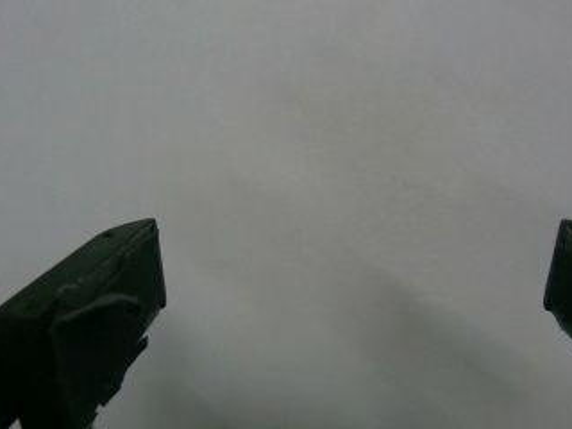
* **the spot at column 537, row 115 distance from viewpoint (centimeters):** 15.9
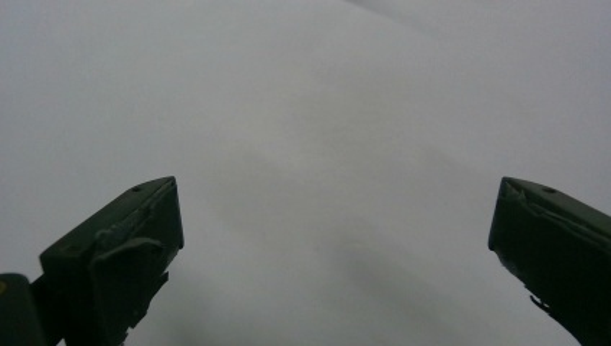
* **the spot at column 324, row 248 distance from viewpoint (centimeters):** 15.8
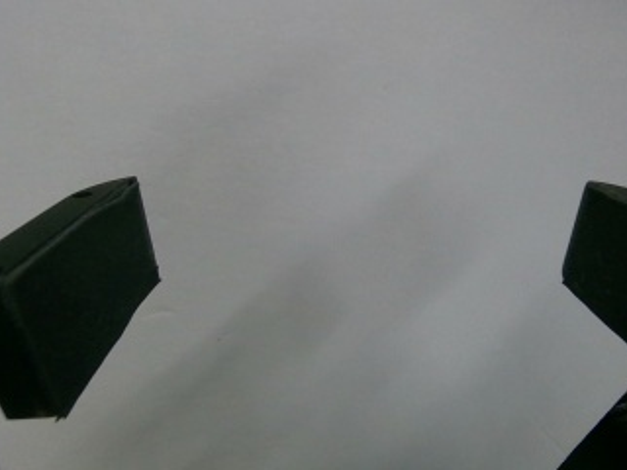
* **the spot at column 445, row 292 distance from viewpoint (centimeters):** 15.2
